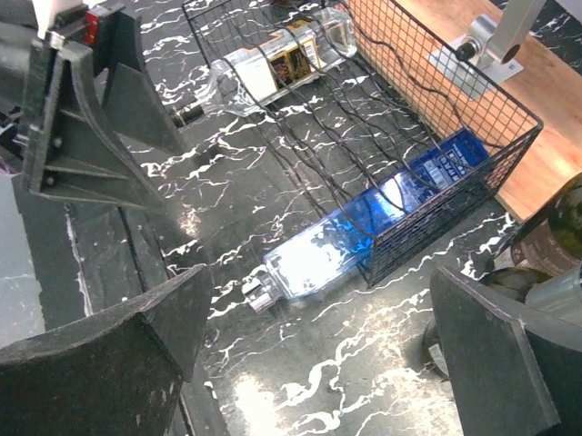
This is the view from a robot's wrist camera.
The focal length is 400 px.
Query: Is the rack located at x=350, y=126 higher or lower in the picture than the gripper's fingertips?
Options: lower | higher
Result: higher
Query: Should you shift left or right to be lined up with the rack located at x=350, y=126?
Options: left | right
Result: right
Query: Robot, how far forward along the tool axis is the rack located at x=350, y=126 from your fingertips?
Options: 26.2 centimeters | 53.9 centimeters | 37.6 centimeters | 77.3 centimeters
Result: 37.6 centimeters
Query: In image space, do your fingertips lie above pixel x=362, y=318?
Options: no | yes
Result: yes
